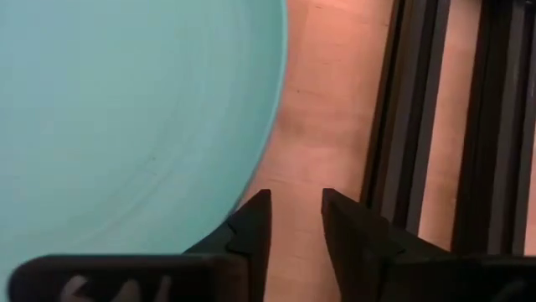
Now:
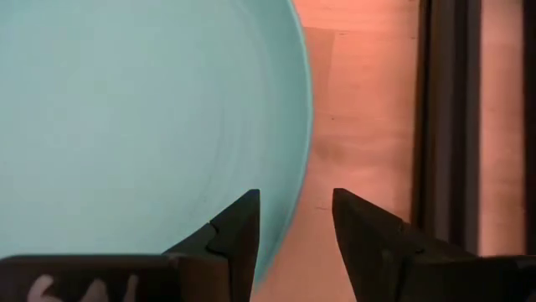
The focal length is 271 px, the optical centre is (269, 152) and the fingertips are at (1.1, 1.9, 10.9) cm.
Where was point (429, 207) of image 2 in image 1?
[379, 190]
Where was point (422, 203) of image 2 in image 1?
[373, 186]
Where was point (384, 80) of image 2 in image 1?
[353, 61]
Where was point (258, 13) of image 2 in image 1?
out of view
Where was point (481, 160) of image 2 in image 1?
[429, 154]
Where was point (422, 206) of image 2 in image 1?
[371, 191]
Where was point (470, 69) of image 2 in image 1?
[432, 63]
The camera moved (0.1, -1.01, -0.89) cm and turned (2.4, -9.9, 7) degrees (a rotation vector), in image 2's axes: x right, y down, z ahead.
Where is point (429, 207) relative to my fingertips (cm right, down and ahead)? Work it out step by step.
Same point in image 1: (379, 190)
Lens distortion: small
Without the rotation = (379, 190) rotated by (-2.4, 9.9, -7) degrees = (444, 188)
Parallax in y = 188 - 207 = -19 px
Pixels from centre = 188 - 152 = 36 px
Depth = (focal length * move down - pixels from centre * move ahead) / parallax = (271 * (-1.01) - 36 * (-0.89)) / (-19) = (-273.71 - (-32.04)) / (-19) = -241.67 / (-19) = 12.7 cm
Right of the camera = (x - centre x) * depth / focal length = (429 - 269) * 12.7 / 271 = 7.5 cm
Down from the camera = (y - centre y) * depth / focal length = (207 - 152) * 12.7 / 271 = 2.6 cm
Offset = (right, down, depth) - fingertips = (7.5, 2.6, 12.7) - (1.1, 1.9, 10.9) = (6.4, 0.7, 1.8) cm
Between the fingers? no
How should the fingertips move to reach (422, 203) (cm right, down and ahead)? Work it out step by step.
Same point in image 1: (373, 186)
Lens distortion: small
Without the rotation = (373, 186) rotated by (-2.4, 9.9, -7) degrees = (436, 184)
Parallax in y = 184 - 203 = -19 px
Pixels from centre = 184 - 152 = 32 px
Depth = (focal length * move down - pixels from centre * move ahead) / parallax = (271 * (-1.01) - 32 * (-0.89)) / (-19) = (-273.71 - (-28.48)) / (-19) = -245.23 / (-19) = 12.9 cm
Right of the camera = (x - centre x) * depth / focal length = (422 - 269) * 12.9 / 271 = 7.3 cm
Down from the camera = (y - centre y) * depth / focal length = (203 - 152) * 12.9 / 271 = 2.4 cm
Offset = (right, down, depth) - fingertips = (7.3, 2.4, 12.9) - (1.1, 1.9, 10.9) = (6.2, 0.5, 2.0) cm
Between the fingers? no
